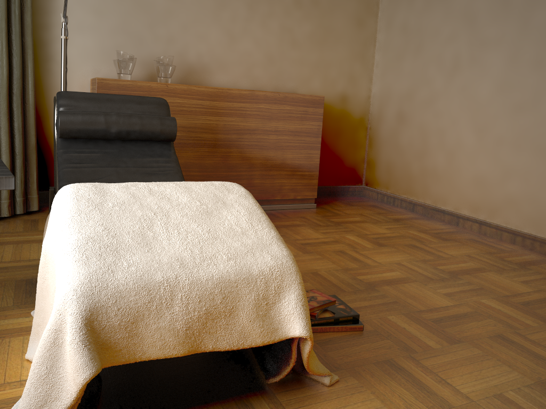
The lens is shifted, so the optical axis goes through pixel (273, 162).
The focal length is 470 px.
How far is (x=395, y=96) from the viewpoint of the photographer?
4.11m

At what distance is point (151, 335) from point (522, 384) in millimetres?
1128

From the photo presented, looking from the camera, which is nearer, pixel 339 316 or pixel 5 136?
pixel 339 316

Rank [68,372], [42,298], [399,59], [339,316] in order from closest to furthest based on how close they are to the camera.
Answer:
[68,372], [42,298], [339,316], [399,59]

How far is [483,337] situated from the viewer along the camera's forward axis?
172cm

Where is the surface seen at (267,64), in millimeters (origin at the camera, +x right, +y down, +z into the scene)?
(-42, -813, 3902)

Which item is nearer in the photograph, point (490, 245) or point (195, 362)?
point (195, 362)

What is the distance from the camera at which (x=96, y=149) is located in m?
2.28

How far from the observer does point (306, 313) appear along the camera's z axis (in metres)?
1.23

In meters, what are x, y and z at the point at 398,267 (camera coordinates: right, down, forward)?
(0.65, 0.55, 2.45)

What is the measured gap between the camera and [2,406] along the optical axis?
118 centimetres

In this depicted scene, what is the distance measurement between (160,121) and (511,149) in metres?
2.26

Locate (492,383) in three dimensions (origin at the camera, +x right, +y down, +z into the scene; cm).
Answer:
(67, 67, 143)

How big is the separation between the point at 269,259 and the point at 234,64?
107 inches

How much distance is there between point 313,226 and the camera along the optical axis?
3.19 meters

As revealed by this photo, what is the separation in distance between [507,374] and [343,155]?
2963mm

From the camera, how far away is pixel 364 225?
10.9 feet

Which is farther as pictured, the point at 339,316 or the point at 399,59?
the point at 399,59

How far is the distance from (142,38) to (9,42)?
90 cm

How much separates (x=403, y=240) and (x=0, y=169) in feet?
7.51

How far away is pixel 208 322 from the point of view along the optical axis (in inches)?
45.2

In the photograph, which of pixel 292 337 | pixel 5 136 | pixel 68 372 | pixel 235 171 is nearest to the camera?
pixel 68 372

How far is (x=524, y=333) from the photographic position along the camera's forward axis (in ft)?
5.83
